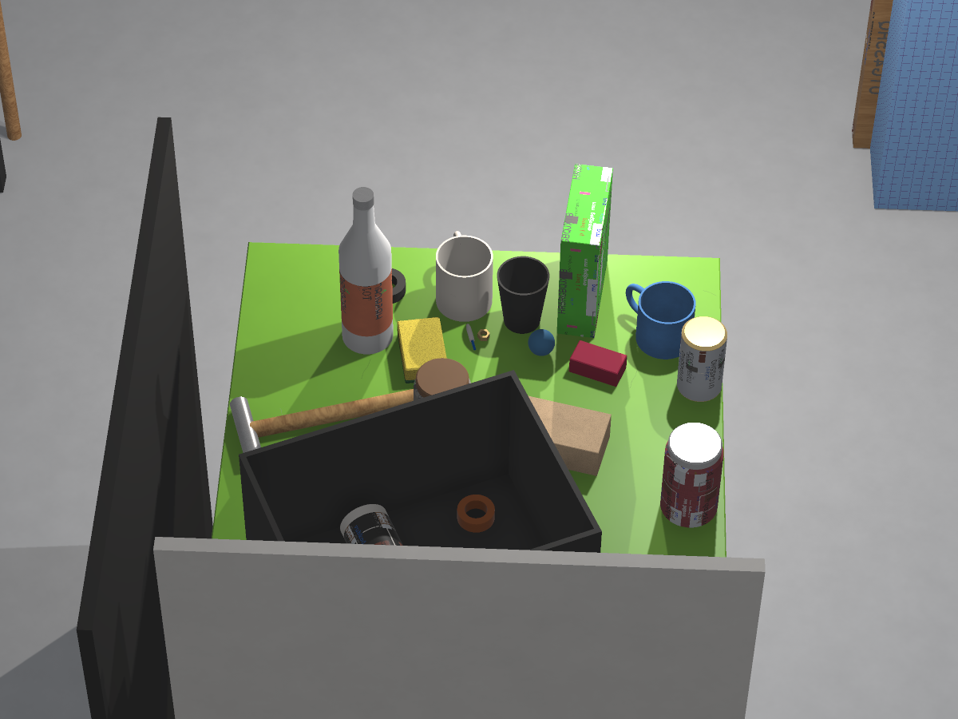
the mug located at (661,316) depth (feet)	14.2
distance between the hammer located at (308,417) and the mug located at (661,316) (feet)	1.8
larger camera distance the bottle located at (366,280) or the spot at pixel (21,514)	spot at pixel (21,514)
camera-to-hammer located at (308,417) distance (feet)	13.6
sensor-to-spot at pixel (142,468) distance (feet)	13.3
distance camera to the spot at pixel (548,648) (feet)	11.9
